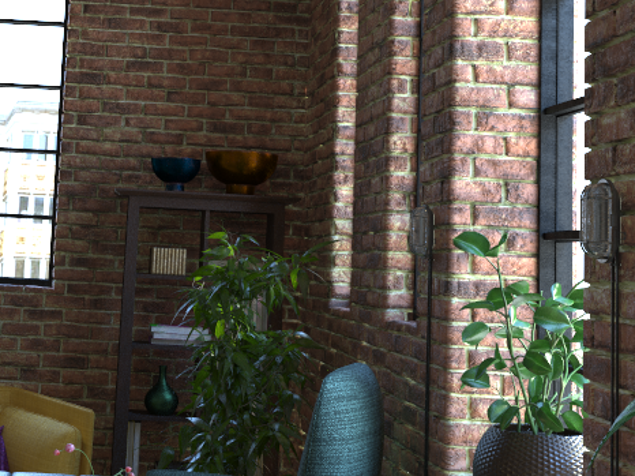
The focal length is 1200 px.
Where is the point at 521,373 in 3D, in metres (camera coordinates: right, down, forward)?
(0.45, 0.30, 2.89)

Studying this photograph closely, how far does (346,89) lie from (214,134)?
2.80 feet

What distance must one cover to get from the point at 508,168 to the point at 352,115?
169cm

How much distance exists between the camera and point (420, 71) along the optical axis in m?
4.13

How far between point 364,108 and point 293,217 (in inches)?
51.6

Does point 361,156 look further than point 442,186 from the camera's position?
Yes

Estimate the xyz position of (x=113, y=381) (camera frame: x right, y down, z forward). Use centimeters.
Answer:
(-93, 66, 552)

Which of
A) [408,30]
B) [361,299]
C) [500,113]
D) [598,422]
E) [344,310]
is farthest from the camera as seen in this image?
[344,310]

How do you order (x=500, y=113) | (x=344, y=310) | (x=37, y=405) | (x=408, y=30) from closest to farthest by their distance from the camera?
1. (x=500, y=113)
2. (x=408, y=30)
3. (x=344, y=310)
4. (x=37, y=405)

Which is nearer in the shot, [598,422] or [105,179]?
[598,422]

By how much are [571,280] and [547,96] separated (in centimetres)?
51

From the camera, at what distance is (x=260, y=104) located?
5662 mm

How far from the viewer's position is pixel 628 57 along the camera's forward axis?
2.31 meters

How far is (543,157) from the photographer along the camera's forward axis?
11.3 feet

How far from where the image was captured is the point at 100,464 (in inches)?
217

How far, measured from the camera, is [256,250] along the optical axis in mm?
5657

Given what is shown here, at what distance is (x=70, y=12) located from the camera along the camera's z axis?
5.51 m

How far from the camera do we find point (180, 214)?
5.59 metres

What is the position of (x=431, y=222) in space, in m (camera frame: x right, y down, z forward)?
(0.32, -0.05, 3.53)

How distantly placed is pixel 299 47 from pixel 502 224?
2.50 m

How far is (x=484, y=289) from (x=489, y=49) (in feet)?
2.17

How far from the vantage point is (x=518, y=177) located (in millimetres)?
3437

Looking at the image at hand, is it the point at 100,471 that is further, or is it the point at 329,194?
the point at 100,471
